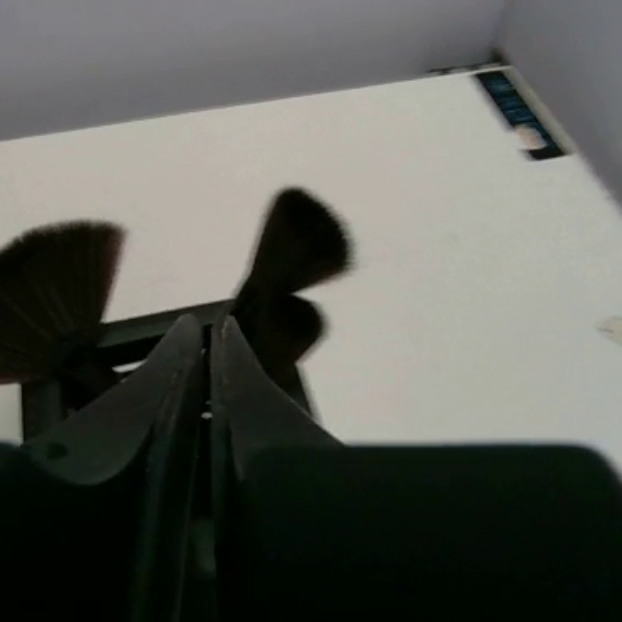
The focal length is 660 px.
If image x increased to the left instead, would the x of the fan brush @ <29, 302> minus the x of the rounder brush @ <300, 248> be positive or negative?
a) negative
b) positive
b)
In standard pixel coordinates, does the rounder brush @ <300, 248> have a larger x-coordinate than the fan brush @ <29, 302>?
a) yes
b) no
a)
